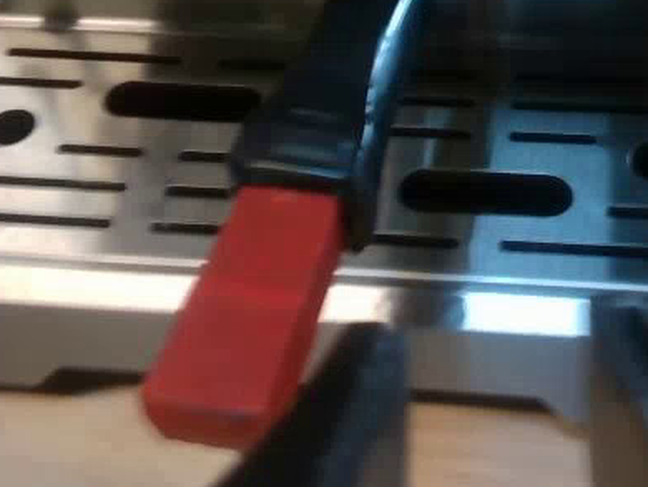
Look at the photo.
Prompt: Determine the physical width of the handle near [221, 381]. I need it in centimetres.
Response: 2.3 cm

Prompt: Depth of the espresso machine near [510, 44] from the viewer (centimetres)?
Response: 37.6 cm

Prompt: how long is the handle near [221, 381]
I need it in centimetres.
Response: 4.9 cm

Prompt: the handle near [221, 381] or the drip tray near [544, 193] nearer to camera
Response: the handle

